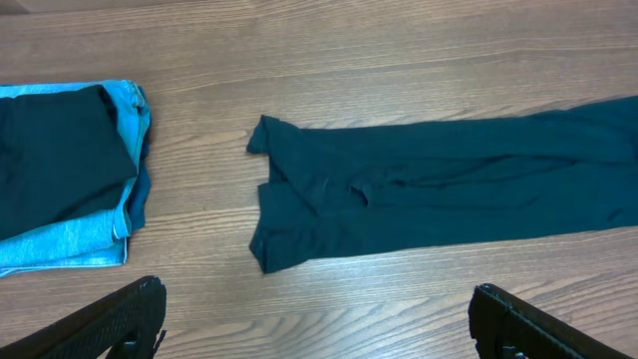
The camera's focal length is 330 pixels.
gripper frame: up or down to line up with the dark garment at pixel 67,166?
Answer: down
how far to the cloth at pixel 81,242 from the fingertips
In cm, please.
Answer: 43.6 cm
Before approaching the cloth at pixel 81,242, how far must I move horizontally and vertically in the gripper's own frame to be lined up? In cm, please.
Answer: 30.3 cm left / 17.8 cm down
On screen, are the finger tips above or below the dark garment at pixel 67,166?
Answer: below
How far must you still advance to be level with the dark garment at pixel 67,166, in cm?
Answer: 27.8 cm
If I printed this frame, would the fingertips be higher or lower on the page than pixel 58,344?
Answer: higher
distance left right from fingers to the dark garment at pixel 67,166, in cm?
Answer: 30.1 cm left
